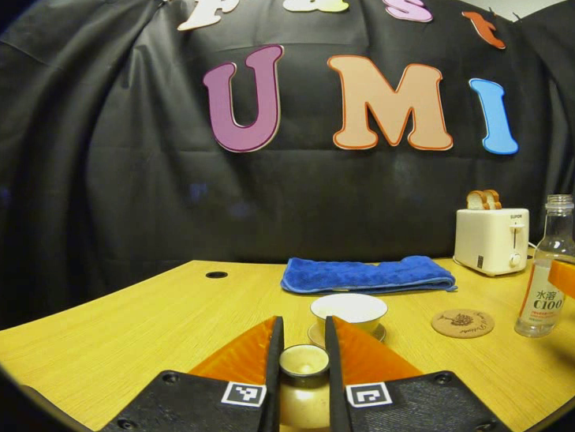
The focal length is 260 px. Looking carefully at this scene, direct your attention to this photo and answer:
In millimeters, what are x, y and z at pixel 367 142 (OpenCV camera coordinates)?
(189, -200, 570)

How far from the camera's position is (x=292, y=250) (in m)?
0.665

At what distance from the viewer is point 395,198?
1.962 ft

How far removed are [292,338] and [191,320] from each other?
0.491 ft

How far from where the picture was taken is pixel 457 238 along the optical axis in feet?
1.835

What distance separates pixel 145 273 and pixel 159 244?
11.3 cm

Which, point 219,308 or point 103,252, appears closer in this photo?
point 219,308

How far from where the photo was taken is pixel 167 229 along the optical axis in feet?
2.223

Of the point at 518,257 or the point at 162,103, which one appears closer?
the point at 518,257

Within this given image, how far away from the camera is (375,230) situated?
2.047ft

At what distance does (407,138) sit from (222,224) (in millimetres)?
547

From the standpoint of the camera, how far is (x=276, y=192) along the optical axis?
0.642m

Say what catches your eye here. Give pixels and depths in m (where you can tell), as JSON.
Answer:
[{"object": "uncovered white teacup", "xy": [349, 308], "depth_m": 0.265}, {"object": "round brown coaster", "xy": [463, 323], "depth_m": 0.248}, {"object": "clear water bottle", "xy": [540, 280]}, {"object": "pale teacup lid", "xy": [304, 362], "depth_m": 0.099}, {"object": "folded blue cloth", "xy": [367, 274], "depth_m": 0.428}, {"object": "white toaster", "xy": [490, 238], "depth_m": 0.395}]

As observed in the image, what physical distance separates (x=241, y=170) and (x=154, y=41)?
659mm

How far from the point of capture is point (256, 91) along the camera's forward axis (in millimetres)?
535

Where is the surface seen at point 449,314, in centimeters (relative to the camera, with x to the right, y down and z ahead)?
(22.4, 16.3, 28.3)

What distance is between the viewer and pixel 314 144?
601 mm

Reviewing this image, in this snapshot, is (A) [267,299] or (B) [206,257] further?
(B) [206,257]
